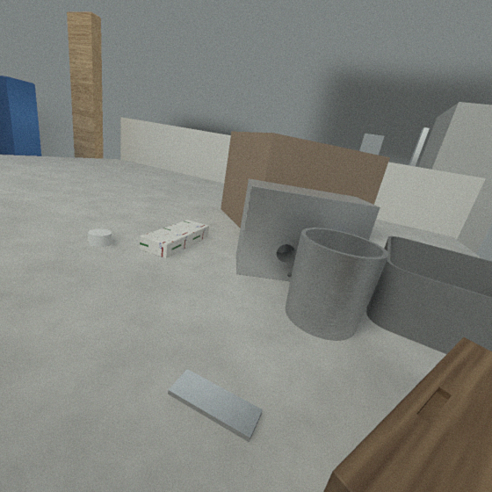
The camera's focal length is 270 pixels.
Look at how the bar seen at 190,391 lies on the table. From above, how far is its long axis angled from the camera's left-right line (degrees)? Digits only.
24
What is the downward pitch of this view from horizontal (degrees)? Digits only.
20
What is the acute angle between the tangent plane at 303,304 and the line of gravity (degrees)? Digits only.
3
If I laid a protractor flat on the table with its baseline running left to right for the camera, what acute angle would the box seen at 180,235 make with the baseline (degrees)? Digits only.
70
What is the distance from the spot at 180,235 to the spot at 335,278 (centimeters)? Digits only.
25.8
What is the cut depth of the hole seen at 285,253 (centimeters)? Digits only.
3.5
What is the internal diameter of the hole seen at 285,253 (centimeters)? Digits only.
2.6
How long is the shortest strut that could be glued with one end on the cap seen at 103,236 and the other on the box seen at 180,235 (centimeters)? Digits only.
4.4
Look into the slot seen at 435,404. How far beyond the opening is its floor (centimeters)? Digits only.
0.3
